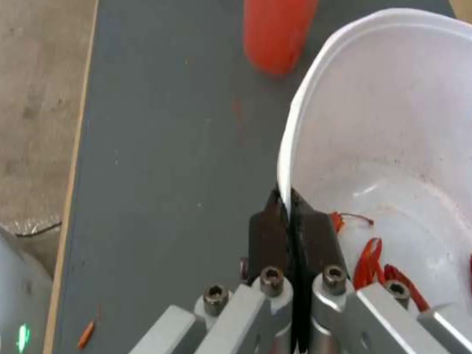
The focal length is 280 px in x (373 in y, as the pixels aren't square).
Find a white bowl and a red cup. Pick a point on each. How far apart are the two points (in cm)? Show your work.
White bowl: pixel (421, 115), depth ≈ 20.4 cm
Red cup: pixel (276, 29), depth ≈ 22.3 cm
Difference across the image ≈ 12.0 cm
Depth difference = 22.3 − 20.4 = 1.9 cm
Total distance = √(difference across the image² + depth difference²) = √(12.0² + 1.9²) = 12.1 cm
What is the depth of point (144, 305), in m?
0.18
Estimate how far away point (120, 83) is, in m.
0.23
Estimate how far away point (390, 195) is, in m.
0.22
